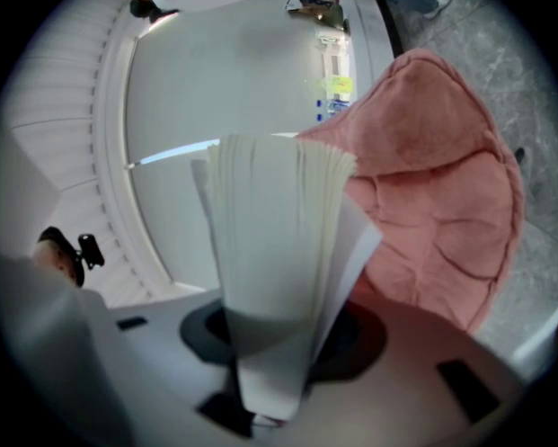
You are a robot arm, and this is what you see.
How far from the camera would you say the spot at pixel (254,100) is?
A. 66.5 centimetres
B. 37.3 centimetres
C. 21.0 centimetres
A
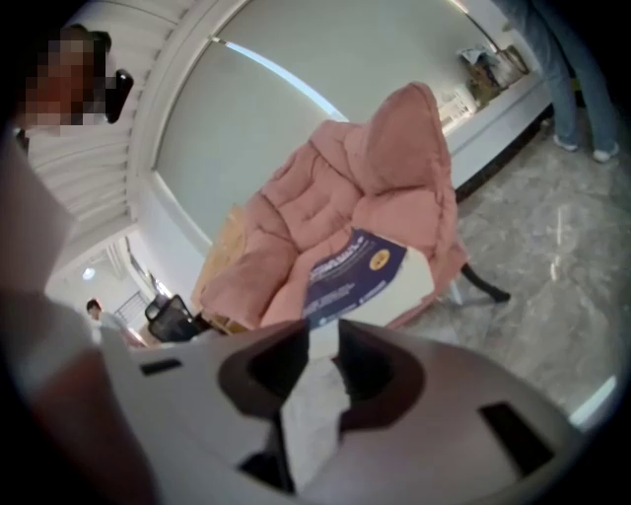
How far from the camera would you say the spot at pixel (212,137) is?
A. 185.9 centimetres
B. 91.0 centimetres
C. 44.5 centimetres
B
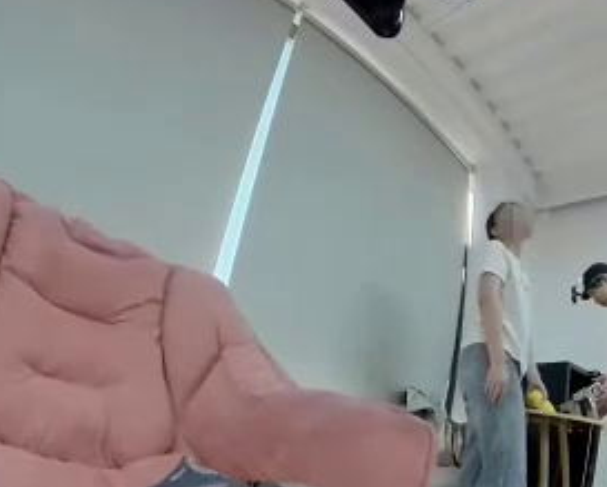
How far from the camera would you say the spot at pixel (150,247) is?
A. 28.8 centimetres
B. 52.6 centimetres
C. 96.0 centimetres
C
